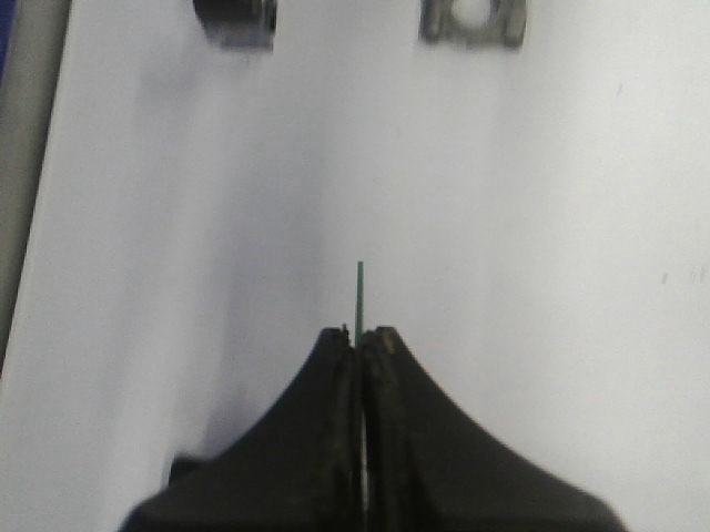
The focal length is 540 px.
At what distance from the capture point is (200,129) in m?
0.313

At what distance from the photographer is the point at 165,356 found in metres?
0.296

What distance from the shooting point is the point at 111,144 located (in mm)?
320

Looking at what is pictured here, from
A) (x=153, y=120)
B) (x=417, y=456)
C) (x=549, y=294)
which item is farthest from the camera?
(x=153, y=120)

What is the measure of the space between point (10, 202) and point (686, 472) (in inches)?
14.60

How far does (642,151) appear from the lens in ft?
0.897

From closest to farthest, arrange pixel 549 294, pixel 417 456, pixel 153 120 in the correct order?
1. pixel 417 456
2. pixel 549 294
3. pixel 153 120

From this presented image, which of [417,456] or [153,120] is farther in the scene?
[153,120]

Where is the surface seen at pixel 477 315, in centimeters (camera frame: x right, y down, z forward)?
(6.1, 3.7, 27.4)

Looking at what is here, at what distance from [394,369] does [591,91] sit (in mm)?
236

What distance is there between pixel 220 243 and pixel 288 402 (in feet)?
0.731

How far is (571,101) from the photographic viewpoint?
11.12 inches

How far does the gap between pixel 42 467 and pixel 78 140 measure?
0.604ft

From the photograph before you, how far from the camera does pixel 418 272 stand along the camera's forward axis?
282mm

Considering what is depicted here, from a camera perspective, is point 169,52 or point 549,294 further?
point 169,52

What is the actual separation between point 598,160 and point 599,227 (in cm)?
3.5

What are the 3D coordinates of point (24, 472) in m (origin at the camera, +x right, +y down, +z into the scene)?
(-0.180, 0.126, 0.297)

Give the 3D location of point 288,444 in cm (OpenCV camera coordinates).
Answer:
(-0.9, 2.8, 7.4)

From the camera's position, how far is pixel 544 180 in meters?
0.279

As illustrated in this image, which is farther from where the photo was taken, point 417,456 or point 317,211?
point 317,211

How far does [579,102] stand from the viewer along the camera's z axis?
0.282m

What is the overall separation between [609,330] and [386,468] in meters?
0.216

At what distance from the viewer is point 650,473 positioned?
0.823 ft
